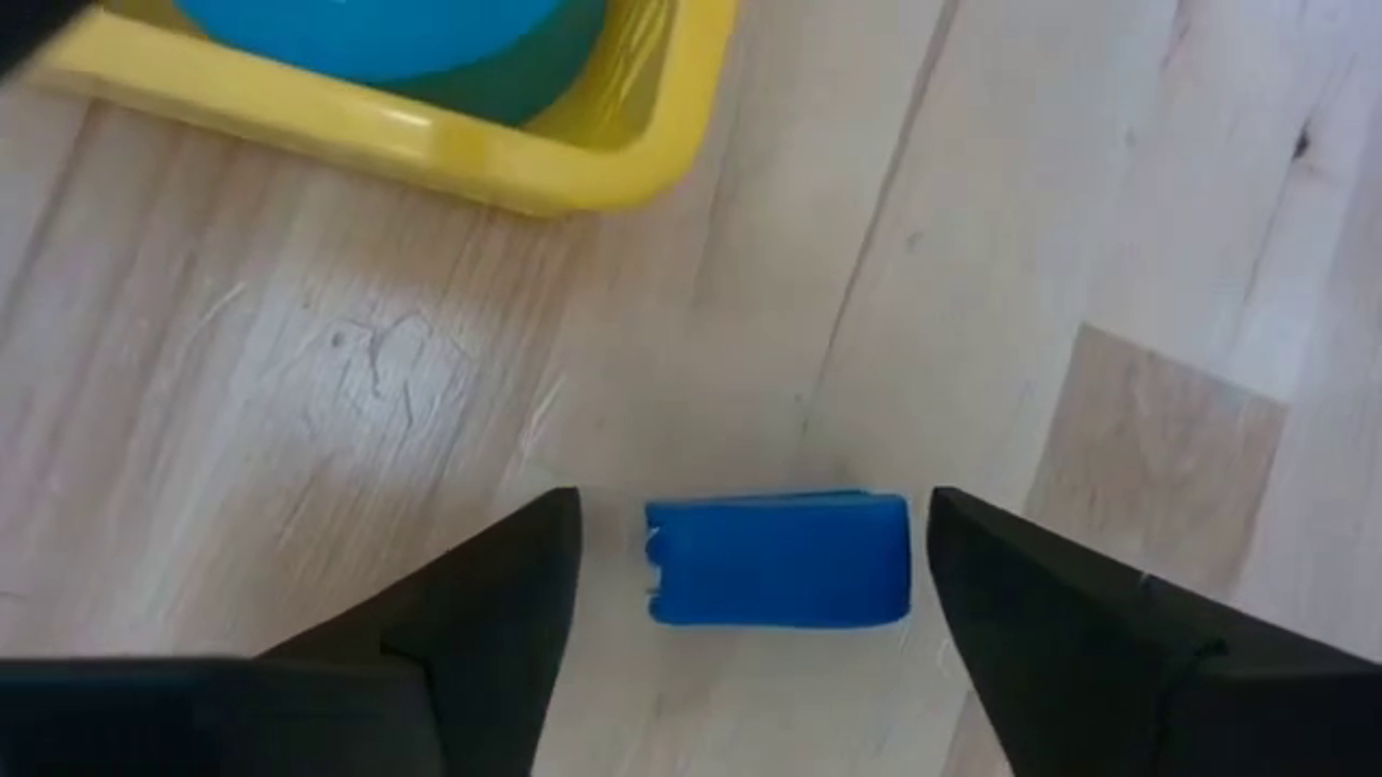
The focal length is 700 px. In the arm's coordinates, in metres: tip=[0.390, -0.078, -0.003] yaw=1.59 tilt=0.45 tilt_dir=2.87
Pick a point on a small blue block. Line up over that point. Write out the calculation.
Small blue block: at (793, 560)
Spot straight below the gripper: (760, 517)
Error right in the image ≈ 0.002 m
Error up in the image ≈ -0.005 m
Image right, in the arm's axes = (cos(yaw), sin(yaw)) = (cos(1.59), sin(1.59)) = (-0.019, 1.000)
Image up, in the arm's axes = (-sin(yaw), cos(yaw)) = (-1.000, -0.019)
Move = error right × image right + error up × image up = 0.002 × (-0.019, 1.000) + (-0.005) × (-1.000, -0.019) = (0.005, 0.002) m
Target = tip + move = (0.390, -0.078) + (0.005, 0.002) = (0.395, -0.076) m
Length of the move = √(0.005² + 0.002²) = 0.005 m
Lined up before moving (within 0.02 m)? 0.005 < 0.02, so yes
